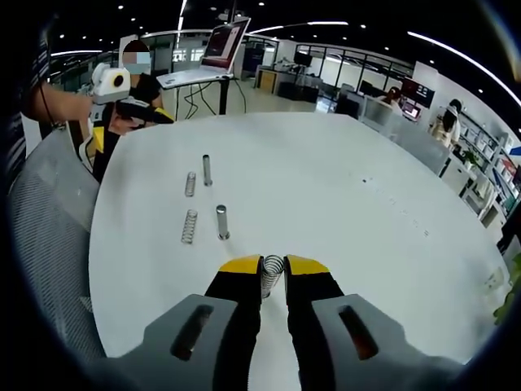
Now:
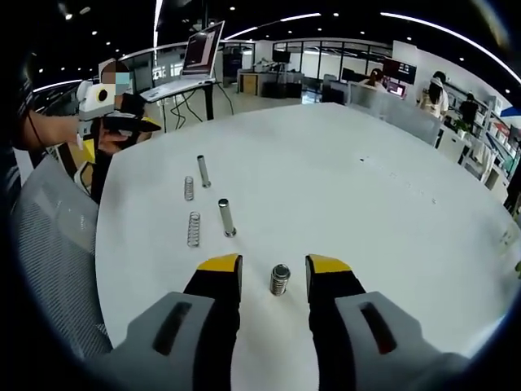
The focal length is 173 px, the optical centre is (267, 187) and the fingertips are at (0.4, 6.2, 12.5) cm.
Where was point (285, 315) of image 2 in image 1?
[266, 317]
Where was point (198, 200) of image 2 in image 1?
[197, 198]
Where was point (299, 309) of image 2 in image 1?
[279, 313]
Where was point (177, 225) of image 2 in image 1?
[174, 220]
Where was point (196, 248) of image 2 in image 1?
[189, 246]
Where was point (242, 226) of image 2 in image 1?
[235, 229]
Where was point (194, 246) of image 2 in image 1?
[187, 243]
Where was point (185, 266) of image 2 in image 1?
[176, 262]
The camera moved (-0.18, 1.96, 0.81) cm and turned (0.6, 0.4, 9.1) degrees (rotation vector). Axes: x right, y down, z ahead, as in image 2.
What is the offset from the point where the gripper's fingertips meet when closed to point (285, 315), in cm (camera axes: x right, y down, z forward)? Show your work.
Match in image 1: (266, 317)
Lens distortion: too large to triangulate
Depth by eye: about 14.1 cm
Right of the camera: about 1.8 cm
Down from the camera: about 13.2 cm
From the fingertips = (right, down, depth) - fingertips = (1.8, 13.2, 14.1) - (0.4, 6.2, 12.5) = (1.4, 7.0, 1.6) cm
Between the fingers? no
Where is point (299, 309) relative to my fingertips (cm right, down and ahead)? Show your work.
Match in image 1: (279, 313)
Lens distortion: too large to triangulate
Depth by eye: about 14.6 cm
Right of the camera: about 3.3 cm
Down from the camera: about 12.9 cm
From the fingertips = (right, down, depth) - fingertips = (3.3, 12.9, 14.6) - (0.4, 6.2, 12.5) = (2.9, 6.7, 2.1) cm
Between the fingers? no
